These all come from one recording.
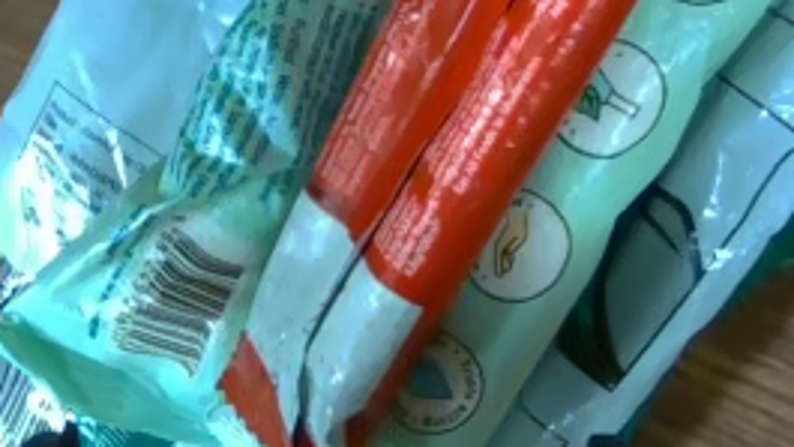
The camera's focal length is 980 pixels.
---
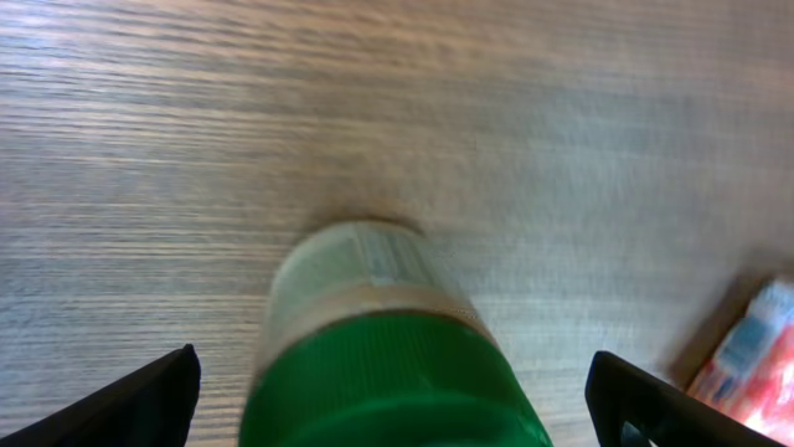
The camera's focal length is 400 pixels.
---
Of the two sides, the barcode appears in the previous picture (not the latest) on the left.
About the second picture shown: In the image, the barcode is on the right.
